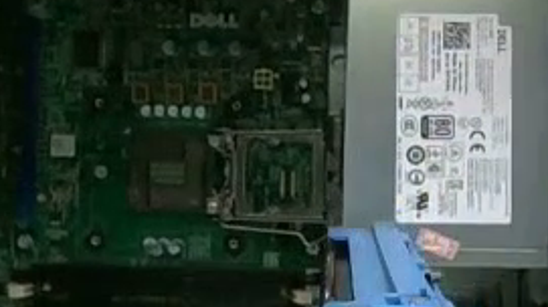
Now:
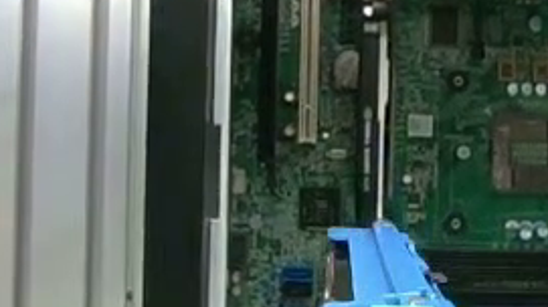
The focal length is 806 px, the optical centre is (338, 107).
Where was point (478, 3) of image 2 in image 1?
[120, 27]
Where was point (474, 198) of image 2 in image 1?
[113, 216]
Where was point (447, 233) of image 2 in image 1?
[88, 249]
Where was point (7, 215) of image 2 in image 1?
out of view
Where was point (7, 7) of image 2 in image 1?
out of view
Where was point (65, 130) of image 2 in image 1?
out of view
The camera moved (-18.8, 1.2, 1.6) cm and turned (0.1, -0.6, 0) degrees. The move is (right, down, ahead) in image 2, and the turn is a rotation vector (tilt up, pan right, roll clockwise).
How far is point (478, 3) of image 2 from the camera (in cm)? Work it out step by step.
Match in image 1: (120, 27)
Lens distortion: small
Without the rotation = (120, 27) rotated by (-0.1, 0.6, 0) degrees = (129, 29)
Parallax in x = 129 − 478 = -349 px
Pixels from centre = 129 − 338 = -209 px
Depth = (focal length × move right − pixels from centre × move ahead) ÷ parallax = (806 × (-18.8) − (-209) × 1.6) ÷ (-349) = (-15152.8 − (-334.4)) ÷ (-349) = -14818.4 ÷ (-349) = 42.5 cm
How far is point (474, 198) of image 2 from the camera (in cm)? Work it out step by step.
Match in image 1: (113, 216)
Lens distortion: small
Without the rotation = (113, 216) rotated by (-0.1, 0.6, 0) degrees = (122, 217)
Parallax in x = 122 − 474 = -352 px
Pixels from centre = 122 − 338 = -216 px
Depth = (focal length × move right − pixels from centre × move ahead) ÷ parallax = (806 × (-18.8) − (-216) × 1.6) ÷ (-352) = (-15152.8 − (-345.6)) ÷ (-352) = -14807.2 ÷ (-352) = 42.1 cm
